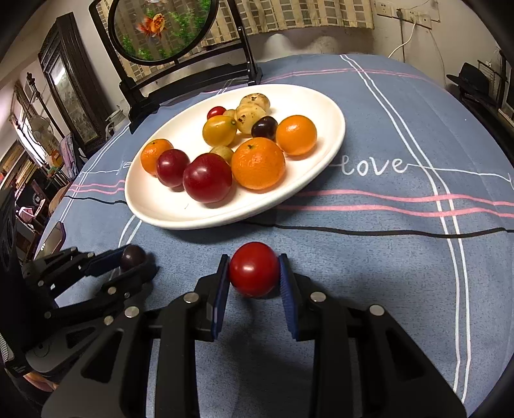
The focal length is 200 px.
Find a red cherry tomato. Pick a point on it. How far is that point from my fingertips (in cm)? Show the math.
Where the fingertips would meet: pixel (256, 264), depth ≈ 12.9 cm
Red cherry tomato: pixel (254, 269), depth ≈ 10.0 cm
Forward = object depth − fingertip depth = 10.0 − 12.9 = -2.9 cm
Right of the fingertips ≈ -0.1 cm
Down from the fingertips ≈ -0.6 cm
Straight-line distance = √(forward² + right² + down²) = √((-2.9)² + (-0.1)² + (-0.6)²) = 3.0 cm
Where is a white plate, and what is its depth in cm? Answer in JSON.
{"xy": [161, 206], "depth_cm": 18.2}
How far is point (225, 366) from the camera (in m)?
0.09
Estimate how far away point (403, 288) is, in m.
0.09
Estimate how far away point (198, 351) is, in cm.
10.4
